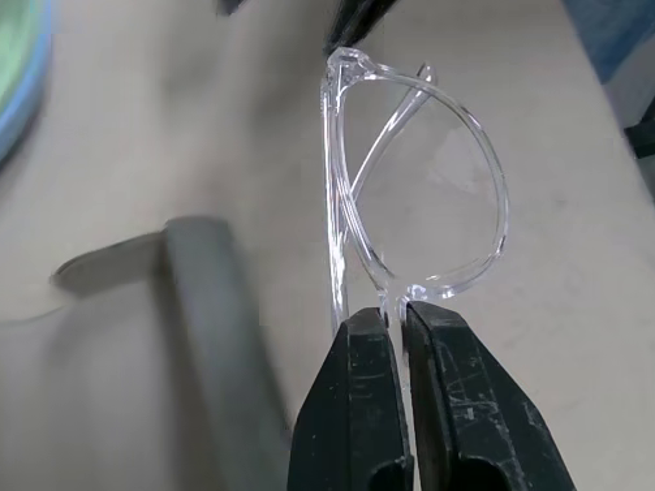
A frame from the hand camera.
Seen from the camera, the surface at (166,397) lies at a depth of 16 cm.
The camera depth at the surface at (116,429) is 16 cm.
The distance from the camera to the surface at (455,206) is 19 cm.
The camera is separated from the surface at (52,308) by 18 cm.
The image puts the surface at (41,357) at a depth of 17 cm.
